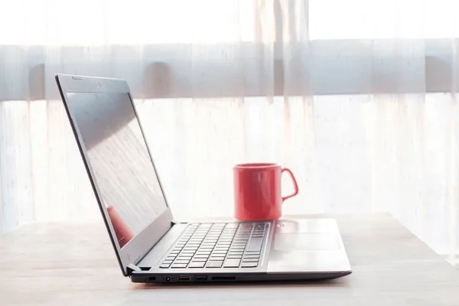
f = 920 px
what is distance of the laptop keyboard at pixel (218, 246) to the camera
A rough figure will do. Write numbers in words. -> one hundred nine centimetres
